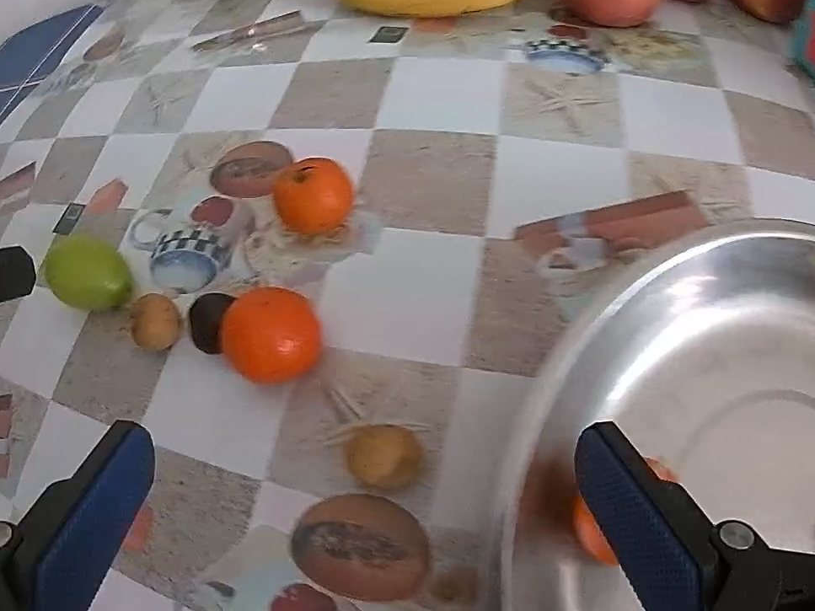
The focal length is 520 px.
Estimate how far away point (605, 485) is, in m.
0.09
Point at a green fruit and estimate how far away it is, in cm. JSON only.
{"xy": [84, 273], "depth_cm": 23.3}
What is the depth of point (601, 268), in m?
0.20
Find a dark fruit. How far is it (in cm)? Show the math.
Location: (206, 311)
Edges: (200, 350), (214, 292)
Size in pixels = sqrt((214 - 200)^2 + (350 - 292)^2) = 60 px
Real size: about 2.6 cm
Distance from the camera = focal length * real size / size in pixels = 520 * 2.6 / 60 = 22.5 cm
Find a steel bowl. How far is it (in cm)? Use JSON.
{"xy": [773, 361], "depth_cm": 15.9}
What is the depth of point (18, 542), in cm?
6.1
